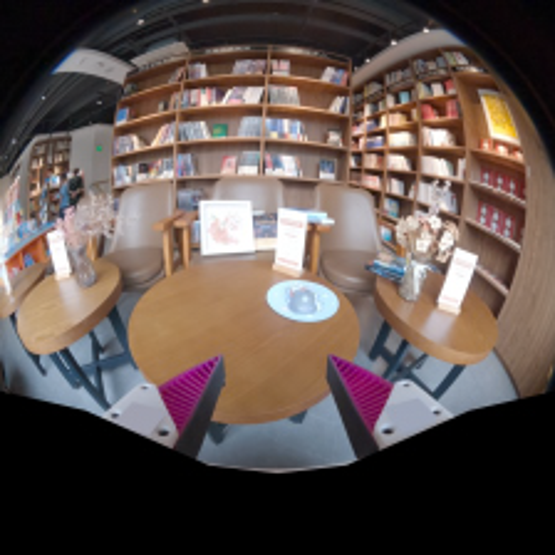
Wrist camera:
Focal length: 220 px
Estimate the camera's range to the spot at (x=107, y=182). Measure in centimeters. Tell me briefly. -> The z-distance from the camera to the spot at (x=107, y=182) is 189.5 cm.
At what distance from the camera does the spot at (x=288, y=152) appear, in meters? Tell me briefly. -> The distance between the lens and the spot at (x=288, y=152) is 2.043 m.
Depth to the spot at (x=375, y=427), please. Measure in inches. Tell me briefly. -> Along the camera's viewing axis, the spot at (x=375, y=427) is 2.6 in out.
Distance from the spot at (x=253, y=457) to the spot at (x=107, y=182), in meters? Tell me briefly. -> distance from the spot at (x=107, y=182) to the spot at (x=253, y=457) is roughly 3.097 m
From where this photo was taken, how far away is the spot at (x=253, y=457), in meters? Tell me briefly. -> The camera is separated from the spot at (x=253, y=457) by 0.568 m.
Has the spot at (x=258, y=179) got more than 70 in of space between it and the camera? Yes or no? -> no
